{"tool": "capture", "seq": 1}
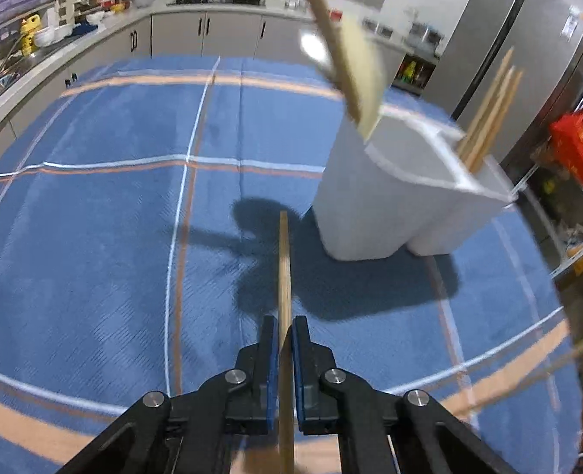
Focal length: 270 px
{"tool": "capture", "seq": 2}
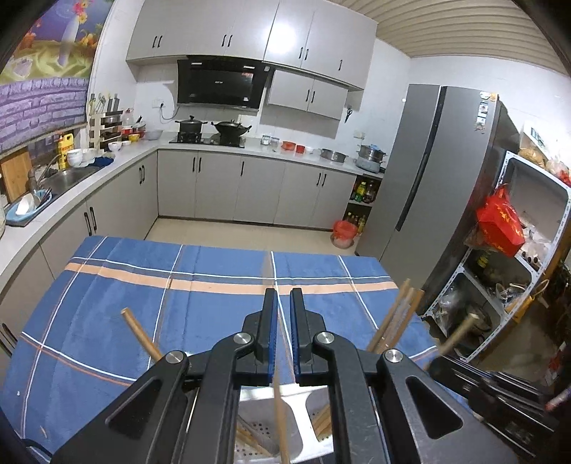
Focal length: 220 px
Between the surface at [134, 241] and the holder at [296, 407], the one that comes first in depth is the holder at [296, 407].
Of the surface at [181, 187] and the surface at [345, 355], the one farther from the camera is the surface at [181, 187].
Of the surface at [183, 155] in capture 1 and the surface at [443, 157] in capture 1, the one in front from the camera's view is the surface at [443, 157] in capture 1.
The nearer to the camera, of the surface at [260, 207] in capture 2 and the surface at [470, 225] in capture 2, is the surface at [470, 225] in capture 2.
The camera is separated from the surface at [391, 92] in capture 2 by 215 centimeters.
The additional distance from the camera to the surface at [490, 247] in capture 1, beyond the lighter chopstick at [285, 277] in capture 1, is 13 centimeters.
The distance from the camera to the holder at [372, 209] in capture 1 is 15 centimeters.
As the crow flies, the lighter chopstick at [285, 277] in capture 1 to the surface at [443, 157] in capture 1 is 13 centimeters.
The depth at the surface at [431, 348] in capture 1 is 17 centimeters.
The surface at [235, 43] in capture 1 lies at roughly 152 centimeters from the camera.
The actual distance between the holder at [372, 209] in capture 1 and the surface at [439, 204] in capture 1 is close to 5 centimeters.
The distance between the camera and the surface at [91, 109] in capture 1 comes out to 24 centimeters.
